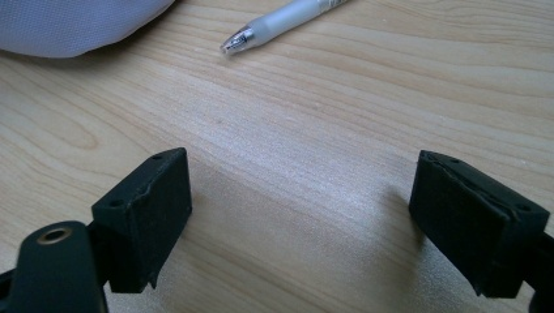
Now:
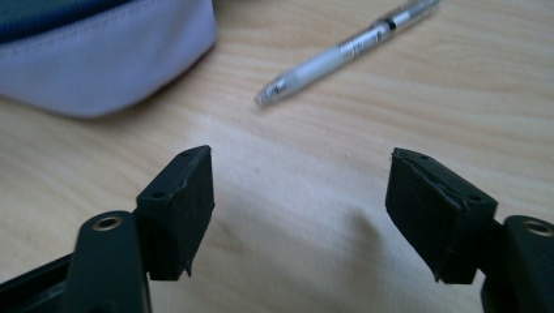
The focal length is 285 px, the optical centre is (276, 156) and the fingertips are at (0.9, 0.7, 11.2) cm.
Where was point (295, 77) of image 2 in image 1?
[265, 26]
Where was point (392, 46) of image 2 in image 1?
out of view
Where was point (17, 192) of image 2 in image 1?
out of view
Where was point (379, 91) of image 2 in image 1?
[356, 43]
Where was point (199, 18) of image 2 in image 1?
out of view
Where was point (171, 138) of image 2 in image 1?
[132, 89]
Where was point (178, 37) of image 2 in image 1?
out of view
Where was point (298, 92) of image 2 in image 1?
[268, 43]
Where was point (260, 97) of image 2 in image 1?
[226, 46]
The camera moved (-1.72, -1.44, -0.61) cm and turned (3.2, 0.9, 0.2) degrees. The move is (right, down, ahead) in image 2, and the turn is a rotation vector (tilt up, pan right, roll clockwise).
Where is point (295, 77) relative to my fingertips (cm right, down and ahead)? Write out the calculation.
In image 1: (265, 26)
Lens distortion: small
Without the rotation = (265, 26) rotated by (-3.2, -0.9, -0.2) degrees = (260, 45)
Disparity in x = 260 - 295 = -35 px
Pixels from centre = 260 - 276 = -16 px
Depth = (focal length × move right - pixels from centre × move ahead) / disparity = (285 × (-1.72) - (-16) × (-0.61)) / (-35) = (-490.2 - 9.76) / (-35) = -499.96 / (-35) = 14.3 cm
Right of the camera = (x - centre x) × depth / focal length = (295 - 276) × 14.3 / 285 = 1.0 cm
Down from the camera = (y - centre y) × depth / focal length = (77 - 156) × 14.3 / 285 = -4.0 cm
From the fingertips = (right, down, depth) - fingertips = (1.0, -4.0, 14.3) - (0.9, 0.7, 11.2) = (0.1, -4.7, 3.1) cm
Between the fingers? no
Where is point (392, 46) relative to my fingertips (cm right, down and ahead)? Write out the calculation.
In image 1: out of view, so can't triangulate
Depth ≈ 17.0 cm
Right of the camera = (x - centre x) × depth / focal length = (392 - 276) × 17.0 / 285 = 6.9 cm
Down from the camera = (y - centre y) × depth / focal length = (46 - 156) × 17.0 / 285 = -6.6 cm
From the fingertips = (right, down, depth) - fingertips = (6.9, -6.6, 17.0) - (0.9, 0.7, 11.2) = (6.0, -7.3, 5.8) cm
Between the fingers? no
